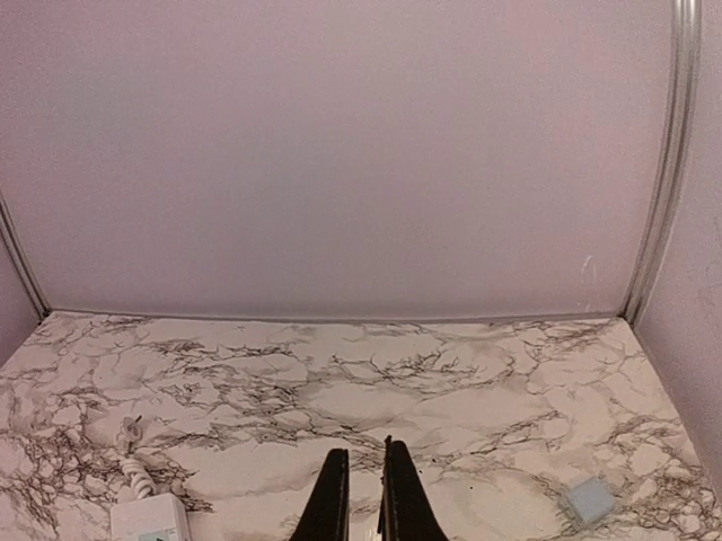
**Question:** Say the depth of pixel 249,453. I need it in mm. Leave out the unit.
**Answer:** 398

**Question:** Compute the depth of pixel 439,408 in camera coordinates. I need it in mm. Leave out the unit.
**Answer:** 436

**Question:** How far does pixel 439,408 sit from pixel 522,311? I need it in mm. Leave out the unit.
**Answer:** 241

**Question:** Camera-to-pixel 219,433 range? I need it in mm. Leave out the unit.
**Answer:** 422

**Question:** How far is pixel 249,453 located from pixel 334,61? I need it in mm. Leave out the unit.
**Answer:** 474

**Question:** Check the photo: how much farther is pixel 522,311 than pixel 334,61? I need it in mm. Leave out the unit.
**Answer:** 147

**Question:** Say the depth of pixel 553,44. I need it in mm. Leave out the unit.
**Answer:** 383

